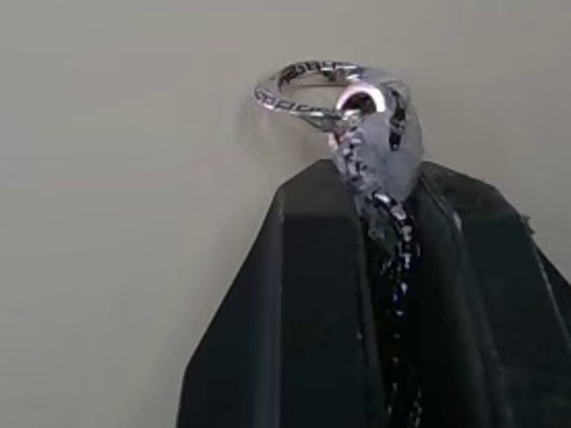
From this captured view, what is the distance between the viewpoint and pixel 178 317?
89 millimetres

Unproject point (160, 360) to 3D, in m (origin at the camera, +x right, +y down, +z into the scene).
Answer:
(-0.013, 0.015, 0.088)

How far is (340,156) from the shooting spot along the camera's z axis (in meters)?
0.093

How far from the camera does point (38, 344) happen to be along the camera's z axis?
0.090m

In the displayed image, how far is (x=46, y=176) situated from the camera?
0.100 m

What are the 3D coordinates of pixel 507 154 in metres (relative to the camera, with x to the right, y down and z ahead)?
(0.027, -0.007, 0.098)

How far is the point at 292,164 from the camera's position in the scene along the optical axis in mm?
96

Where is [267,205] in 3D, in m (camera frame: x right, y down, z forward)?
(-0.002, -0.001, 0.095)

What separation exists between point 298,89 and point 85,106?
2.8cm

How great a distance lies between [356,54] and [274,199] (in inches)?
1.12

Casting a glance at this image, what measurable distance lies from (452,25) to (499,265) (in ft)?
0.160

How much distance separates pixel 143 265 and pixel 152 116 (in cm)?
2.1

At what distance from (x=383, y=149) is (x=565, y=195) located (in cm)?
2.3

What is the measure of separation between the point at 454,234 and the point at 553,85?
0.128 feet

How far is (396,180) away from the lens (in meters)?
0.091

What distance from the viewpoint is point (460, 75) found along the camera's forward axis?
4.15 inches

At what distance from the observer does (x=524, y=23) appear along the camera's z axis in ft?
0.366

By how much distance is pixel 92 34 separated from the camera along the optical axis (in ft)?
0.367
